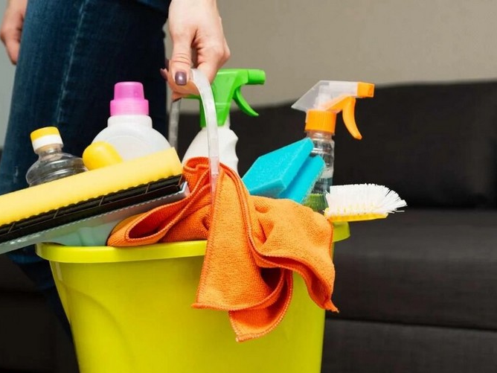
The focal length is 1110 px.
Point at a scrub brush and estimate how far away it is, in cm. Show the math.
Position in the image: (361, 202)
Endpoints: (327, 205), (405, 201)
Span in pixels = √((405 - 327)² + (205 - 201)²) = 78 px
Real span ≈ 8.8 cm
Distance = focal length · real span / span in pixels = 1110 · 8.8 / 78 = 125.2 cm
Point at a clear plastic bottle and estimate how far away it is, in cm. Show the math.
Position in the image: (328, 170)
Endpoints: (321, 210), (324, 132)
Span in pixels = √((324 - 321)² + (210 - 132)²) = 78 px
Real span ≈ 9.6 cm
Distance = focal length · real span / span in pixels = 1110 · 9.6 / 78 = 136.6 cm
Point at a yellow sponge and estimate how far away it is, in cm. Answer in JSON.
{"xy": [79, 187], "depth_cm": 114.1}
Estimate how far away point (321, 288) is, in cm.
115.2
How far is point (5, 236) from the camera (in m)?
1.12
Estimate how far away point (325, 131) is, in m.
1.36
